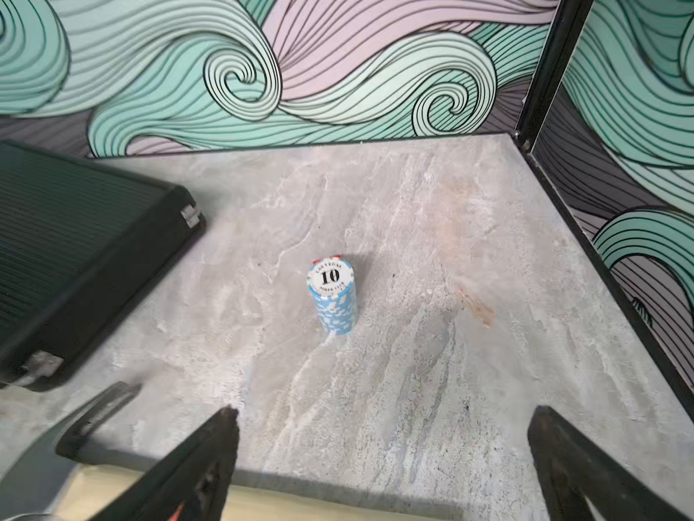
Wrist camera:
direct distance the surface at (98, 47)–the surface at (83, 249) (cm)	33.9
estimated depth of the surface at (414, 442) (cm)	24.3
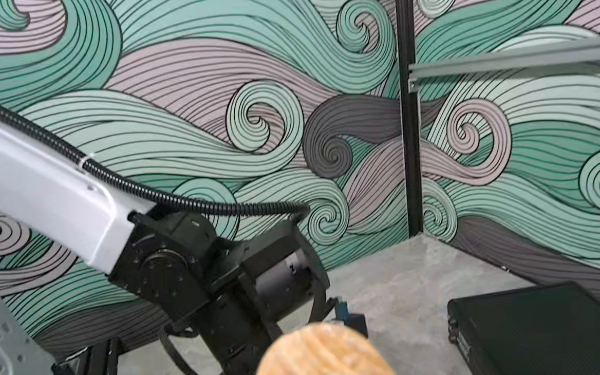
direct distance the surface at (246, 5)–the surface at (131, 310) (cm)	59.0
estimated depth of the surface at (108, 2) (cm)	59.9
